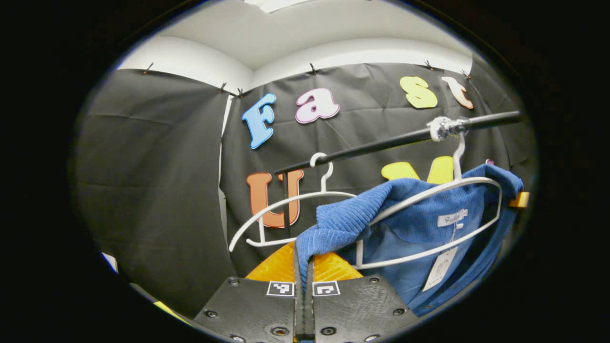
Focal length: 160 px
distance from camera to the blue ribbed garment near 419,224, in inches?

5.1

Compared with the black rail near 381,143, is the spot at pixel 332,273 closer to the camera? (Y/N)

Y.

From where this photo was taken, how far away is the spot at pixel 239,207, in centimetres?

73.2

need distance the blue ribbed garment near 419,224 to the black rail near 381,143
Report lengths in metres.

0.133

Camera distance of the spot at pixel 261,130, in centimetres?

74.5

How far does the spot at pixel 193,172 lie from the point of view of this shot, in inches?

24.4

